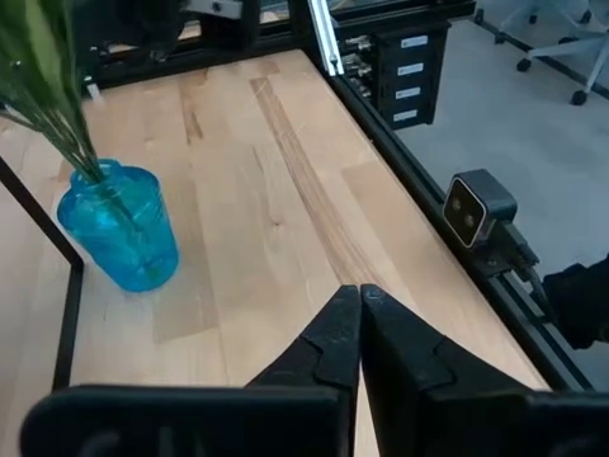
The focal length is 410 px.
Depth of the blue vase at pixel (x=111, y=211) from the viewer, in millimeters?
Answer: 272
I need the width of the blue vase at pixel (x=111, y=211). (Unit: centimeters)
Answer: 8.9
